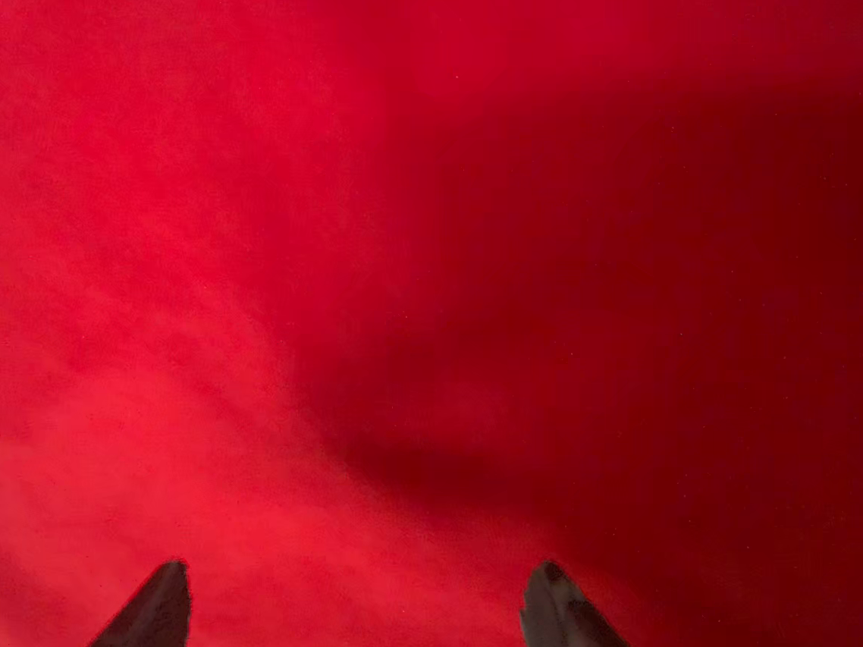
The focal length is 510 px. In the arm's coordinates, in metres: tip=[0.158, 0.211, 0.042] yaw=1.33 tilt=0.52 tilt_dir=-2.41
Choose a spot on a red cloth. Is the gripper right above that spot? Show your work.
Red cloth: at (369, 229)
Going straight down, the gripper lands at: (403, 508)
Error right in the image ≈ -0.007 m
Error up in the image ≈ 0.060 m
Image right, in the arm's axes = (cos(yaw), sin(yaw)) = (cos(1.33), sin(1.33)) = (0.238, 0.971)
Image up, in the arm's axes = (-sin(yaw), cos(yaw)) = (-0.971, 0.238)
Move = error right * image right + error up * image up = -0.007 * (0.238, 0.971) + 0.060 * (-0.971, 0.238) = (-0.060, 0.007) m
Target = tip + move = (0.158, 0.211) + (-0.060, 0.007) = (0.098, 0.218) m
Length of the move = sqrt((-0.060)^2 + 0.007^2) = 0.060 m
Lined up (within 0.02 m)? 0.060 >= 0.02, so no
